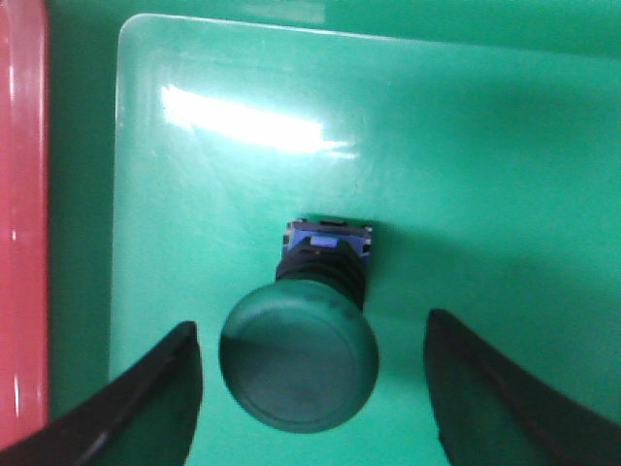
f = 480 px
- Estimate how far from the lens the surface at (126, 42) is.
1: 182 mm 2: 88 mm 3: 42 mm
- 1: 182 mm
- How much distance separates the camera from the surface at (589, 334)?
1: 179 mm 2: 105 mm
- 1: 179 mm
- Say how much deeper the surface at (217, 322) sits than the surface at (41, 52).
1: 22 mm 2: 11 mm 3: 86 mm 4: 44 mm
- 4: 44 mm
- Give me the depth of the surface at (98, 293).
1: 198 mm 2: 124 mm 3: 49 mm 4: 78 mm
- 1: 198 mm
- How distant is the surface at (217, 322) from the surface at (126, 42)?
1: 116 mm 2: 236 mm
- 1: 116 mm
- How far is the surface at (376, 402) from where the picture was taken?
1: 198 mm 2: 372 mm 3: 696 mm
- 1: 198 mm
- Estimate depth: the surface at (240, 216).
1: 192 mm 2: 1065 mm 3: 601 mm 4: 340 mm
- 1: 192 mm
